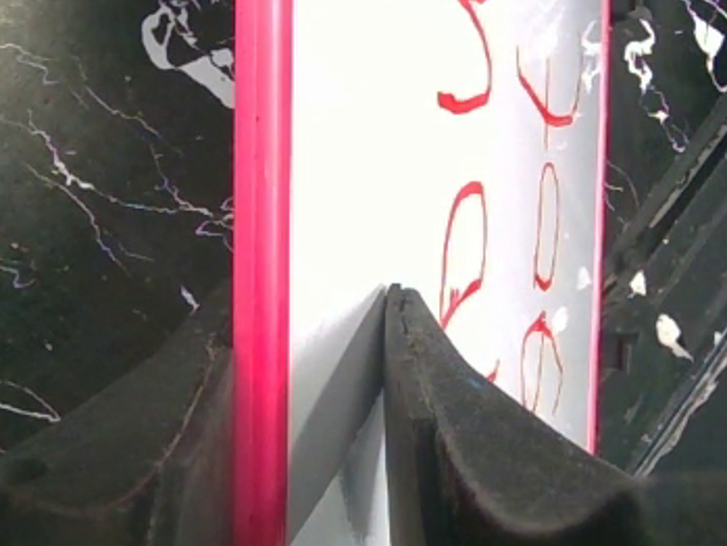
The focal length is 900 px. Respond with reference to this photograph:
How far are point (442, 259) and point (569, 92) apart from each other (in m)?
0.141

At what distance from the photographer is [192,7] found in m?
0.316

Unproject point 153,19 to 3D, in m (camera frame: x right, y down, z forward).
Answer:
(-0.075, -0.090, 0.311)

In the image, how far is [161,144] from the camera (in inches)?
12.54

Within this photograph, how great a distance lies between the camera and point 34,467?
0.074 m

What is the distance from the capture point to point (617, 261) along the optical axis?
0.415 m

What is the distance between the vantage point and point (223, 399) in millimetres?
104

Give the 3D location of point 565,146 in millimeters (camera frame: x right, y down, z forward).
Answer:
(65, -41, 291)

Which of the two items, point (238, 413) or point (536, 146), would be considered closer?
point (238, 413)

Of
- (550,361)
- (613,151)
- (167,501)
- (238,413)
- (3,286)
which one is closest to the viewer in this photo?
(167,501)

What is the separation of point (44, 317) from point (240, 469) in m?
0.221

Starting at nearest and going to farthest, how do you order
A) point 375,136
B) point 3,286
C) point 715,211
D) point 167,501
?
point 167,501
point 375,136
point 3,286
point 715,211

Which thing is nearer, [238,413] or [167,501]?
[167,501]

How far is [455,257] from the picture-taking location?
0.598 feet

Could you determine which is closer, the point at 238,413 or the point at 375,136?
the point at 238,413

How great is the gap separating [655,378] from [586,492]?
37.8 cm

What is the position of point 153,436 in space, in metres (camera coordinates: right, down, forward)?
(-0.020, 0.015, 0.085)

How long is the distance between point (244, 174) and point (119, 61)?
0.730 ft

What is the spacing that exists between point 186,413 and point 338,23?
5.9 centimetres

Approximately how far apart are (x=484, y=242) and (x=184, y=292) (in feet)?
0.515

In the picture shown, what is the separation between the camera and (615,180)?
40.6 cm

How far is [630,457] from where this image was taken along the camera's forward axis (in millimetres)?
430

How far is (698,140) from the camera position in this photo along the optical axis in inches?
16.71
